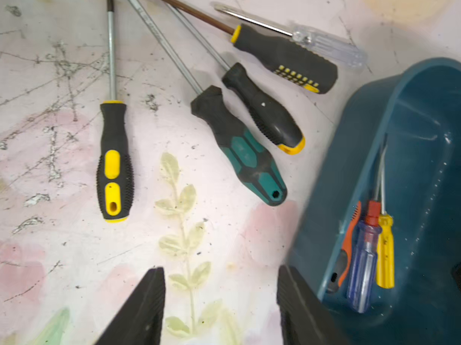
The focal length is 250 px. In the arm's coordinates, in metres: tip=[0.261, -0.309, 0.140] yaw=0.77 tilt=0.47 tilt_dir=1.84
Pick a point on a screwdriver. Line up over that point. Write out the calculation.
Screwdriver: pixel (252, 162)
Where the gripper would land: (187, 193)
Offset right in the image ≈ 0.047 m
Offset up in the image ≈ 0.028 m
Image right, in the arm's axes = (cos(yaw), sin(yaw)) = (cos(0.77), sin(0.77)) = (0.718, 0.696)
Image up, in the arm's axes = (-sin(yaw), cos(yaw)) = (-0.696, 0.718)
Move = offset right × image right + offset up × image up = 0.047 × (0.718, 0.696) + 0.028 × (-0.696, 0.718) = (0.014, 0.053) m
New position = tip + move = (0.261, -0.309) + (0.014, 0.053) = (0.275, -0.256) m
Distance to move = √(0.014² + 0.053²) = 0.055 m
Lined up to begin with (within 0.02 m)? 0.055 ≥ 0.02, so no
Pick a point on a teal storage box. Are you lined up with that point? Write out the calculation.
Teal storage box: pixel (456, 126)
Where the gripper would land: (187, 193)
Offset right in the image ≈ 0.262 m
Offset up in the image ≈ 0.054 m
Image right, in the arm's axes = (cos(yaw), sin(yaw)) = (cos(0.77), sin(0.77)) = (0.718, 0.696)
Image up, in the arm's axes = (-sin(yaw), cos(yaw)) = (-0.696, 0.718)
Move = offset right × image right + offset up × image up = 0.262 × (0.718, 0.696) + 0.054 × (-0.696, 0.718) = (0.151, 0.221) m
New position = tip + move = (0.261, -0.309) + (0.151, 0.221) = (0.412, -0.088) m
Distance to move = √(0.151² + 0.221²) = 0.268 m
Lined up (within 0.02 m)? 0.268 ≥ 0.02, so no
